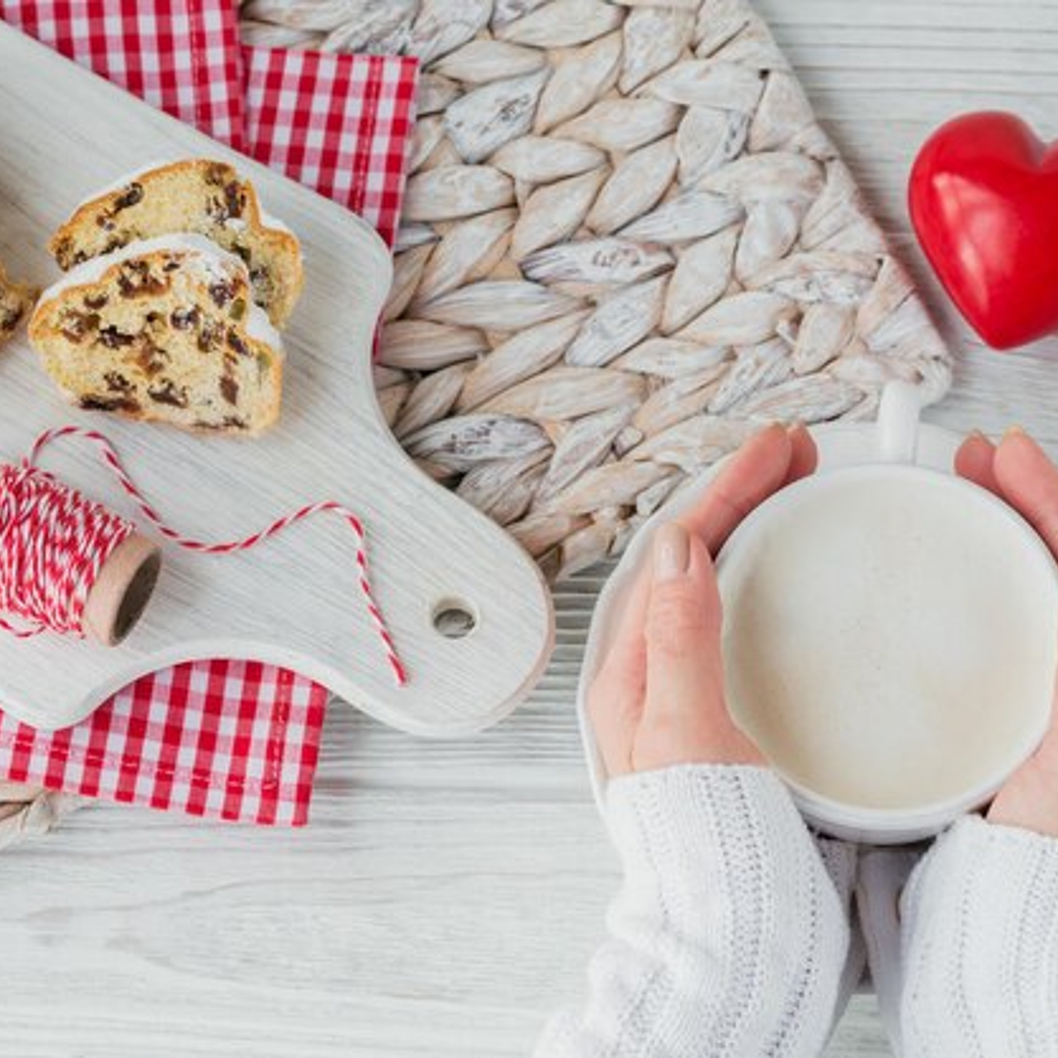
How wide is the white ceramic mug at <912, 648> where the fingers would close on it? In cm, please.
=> Roughly 9.6 cm
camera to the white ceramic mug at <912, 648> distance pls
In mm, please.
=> Roughly 846 mm
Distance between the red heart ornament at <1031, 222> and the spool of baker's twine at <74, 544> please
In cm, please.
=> Roughly 31.1 cm
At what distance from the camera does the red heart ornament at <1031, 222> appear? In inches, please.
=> Roughly 35.5 in
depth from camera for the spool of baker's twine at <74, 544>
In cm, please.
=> Roughly 86.5 cm
